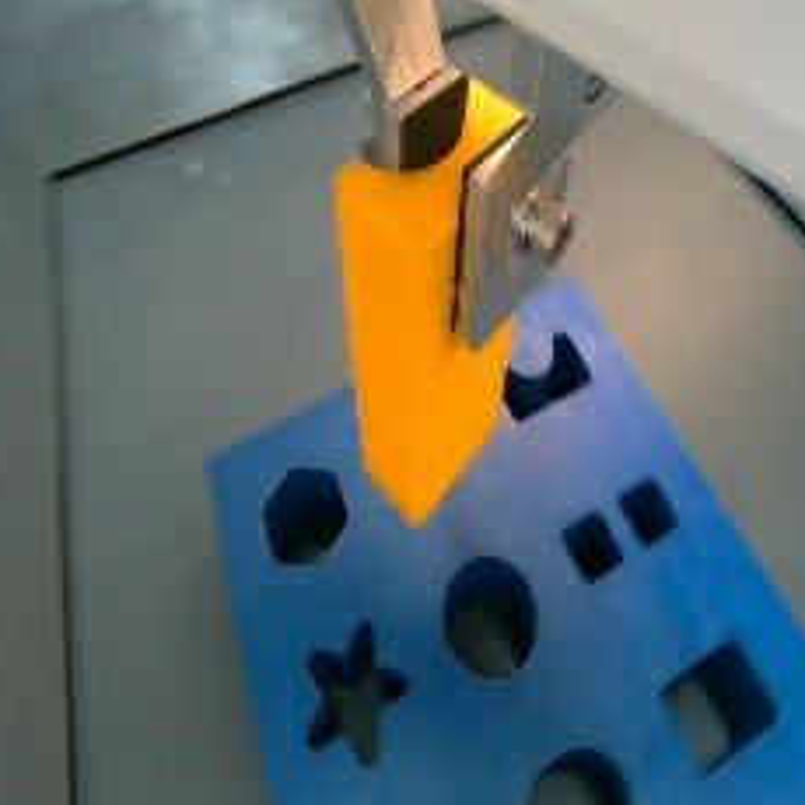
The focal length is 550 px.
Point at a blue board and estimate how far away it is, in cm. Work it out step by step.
Pixel: (645, 656)
Opposite edges: (269, 770), (735, 537)
Size in pixels = sqrt((735 - 269)^2 + (770 - 537)^2) = 521 px
Physical size ≈ 22.4 cm
Depth = focal length * physical size / size in pixels = 550 * 22.4 / 521 = 23.6 cm
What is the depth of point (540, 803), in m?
0.254
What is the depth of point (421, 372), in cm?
14.7
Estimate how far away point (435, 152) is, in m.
0.132
